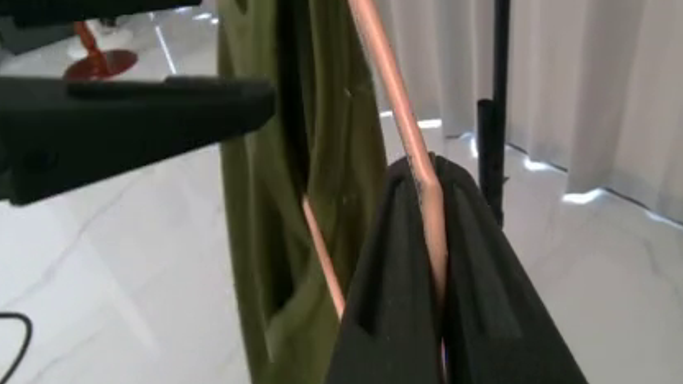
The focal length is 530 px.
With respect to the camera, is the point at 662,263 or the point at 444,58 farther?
the point at 444,58

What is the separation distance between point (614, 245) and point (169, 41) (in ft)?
8.652

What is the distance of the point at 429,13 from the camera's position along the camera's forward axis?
5.794 feet

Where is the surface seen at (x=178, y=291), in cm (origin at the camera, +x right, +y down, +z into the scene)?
(-47.1, 29.0, 158.4)

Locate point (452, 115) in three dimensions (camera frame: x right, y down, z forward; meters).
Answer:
(0.412, -0.281, 1.934)

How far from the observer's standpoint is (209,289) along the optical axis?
61.81 inches

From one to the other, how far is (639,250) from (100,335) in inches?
59.76

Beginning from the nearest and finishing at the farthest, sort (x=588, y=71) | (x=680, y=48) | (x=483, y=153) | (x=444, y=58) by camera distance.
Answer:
(x=483, y=153), (x=680, y=48), (x=588, y=71), (x=444, y=58)

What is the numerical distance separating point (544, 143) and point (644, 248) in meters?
0.471

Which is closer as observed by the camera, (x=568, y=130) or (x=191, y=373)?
(x=191, y=373)

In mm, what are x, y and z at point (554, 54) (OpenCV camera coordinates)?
(622, -400, 1501)

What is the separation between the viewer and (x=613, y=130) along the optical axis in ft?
4.899

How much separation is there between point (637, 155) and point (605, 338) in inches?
21.98

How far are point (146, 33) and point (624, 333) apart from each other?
3063 mm

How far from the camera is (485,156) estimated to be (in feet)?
2.752

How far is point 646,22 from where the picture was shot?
1.250m

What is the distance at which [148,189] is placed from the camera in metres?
1.977

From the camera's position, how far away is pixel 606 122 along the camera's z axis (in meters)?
1.479

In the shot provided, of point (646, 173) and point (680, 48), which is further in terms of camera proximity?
point (646, 173)

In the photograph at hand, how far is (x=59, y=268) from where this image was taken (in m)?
1.748

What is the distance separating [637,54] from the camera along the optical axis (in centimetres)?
131.6

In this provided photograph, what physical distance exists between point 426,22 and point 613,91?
67.1 centimetres

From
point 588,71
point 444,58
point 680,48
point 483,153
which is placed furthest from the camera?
point 444,58
